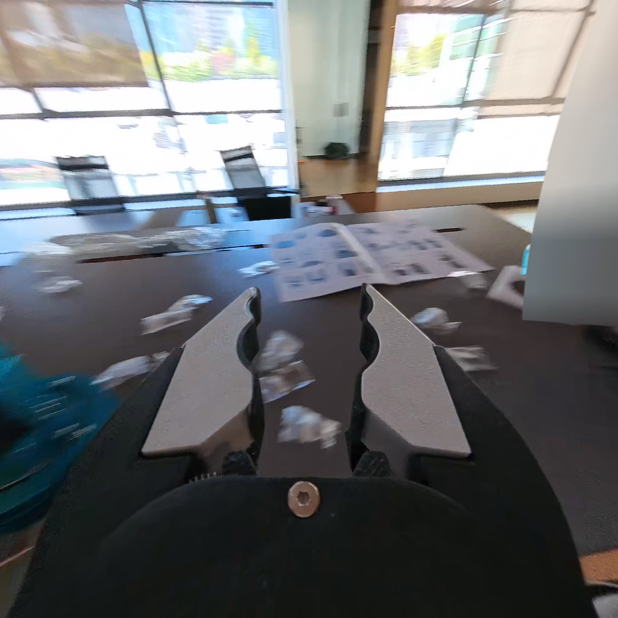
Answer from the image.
Give me the depth of point (617,537).
205 mm.
Say which is more distant from the camera: point (124,94) or point (209,347).
Point (124,94).
How far apart are point (368,547) and point (390,347) in real space, point to point?
57 mm.
Which is at a greater distance from the camera, point (84,289) or point (390,347)?
Point (84,289).
Pick the farther one: point (368,547) or point (276,63).
Point (276,63).
Distance from point (124,94) to point (617,537)?
4050 mm.
